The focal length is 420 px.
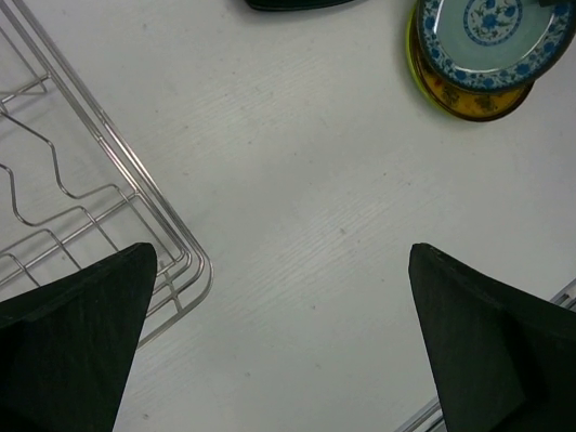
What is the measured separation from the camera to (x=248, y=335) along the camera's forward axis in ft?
1.280

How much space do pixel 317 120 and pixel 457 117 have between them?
0.141 m

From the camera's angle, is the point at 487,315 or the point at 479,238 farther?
the point at 479,238

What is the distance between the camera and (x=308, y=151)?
39.6cm

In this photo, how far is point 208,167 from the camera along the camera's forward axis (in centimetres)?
37.2

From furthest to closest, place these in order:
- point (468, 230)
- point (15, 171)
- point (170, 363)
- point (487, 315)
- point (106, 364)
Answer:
1. point (468, 230)
2. point (170, 363)
3. point (15, 171)
4. point (106, 364)
5. point (487, 315)

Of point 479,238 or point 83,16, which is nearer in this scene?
point 83,16

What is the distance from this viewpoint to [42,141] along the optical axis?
33.7 centimetres

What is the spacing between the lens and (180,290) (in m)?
0.372

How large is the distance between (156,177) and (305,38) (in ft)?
0.612

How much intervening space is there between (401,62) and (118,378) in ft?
1.284

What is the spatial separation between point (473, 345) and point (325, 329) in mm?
324

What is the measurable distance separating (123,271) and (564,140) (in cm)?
52.0

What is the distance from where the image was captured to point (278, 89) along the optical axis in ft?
1.264

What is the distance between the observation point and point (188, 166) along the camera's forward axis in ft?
1.207

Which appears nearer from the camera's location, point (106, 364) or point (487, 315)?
point (487, 315)

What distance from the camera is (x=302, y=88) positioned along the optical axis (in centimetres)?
39.1

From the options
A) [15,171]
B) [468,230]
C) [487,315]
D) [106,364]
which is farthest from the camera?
[468,230]

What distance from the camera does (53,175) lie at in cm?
34.0

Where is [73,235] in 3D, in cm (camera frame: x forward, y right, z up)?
(34.5, -17.4, -1.6)

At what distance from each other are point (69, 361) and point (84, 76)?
0.308m

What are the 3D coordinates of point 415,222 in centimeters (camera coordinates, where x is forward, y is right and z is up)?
(43.0, 13.0, -0.7)

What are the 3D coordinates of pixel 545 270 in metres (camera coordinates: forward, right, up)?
(0.479, 0.297, -0.063)
